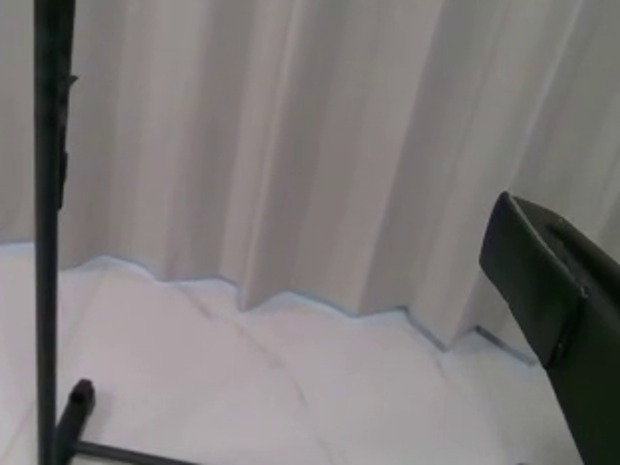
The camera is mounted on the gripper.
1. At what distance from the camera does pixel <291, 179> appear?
1.28 m
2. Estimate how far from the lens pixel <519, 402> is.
1.30 m
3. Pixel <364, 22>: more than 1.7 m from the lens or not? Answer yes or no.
No
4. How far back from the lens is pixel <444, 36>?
1.17 m
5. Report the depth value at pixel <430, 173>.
1.30 m
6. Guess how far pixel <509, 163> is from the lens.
1.24 m
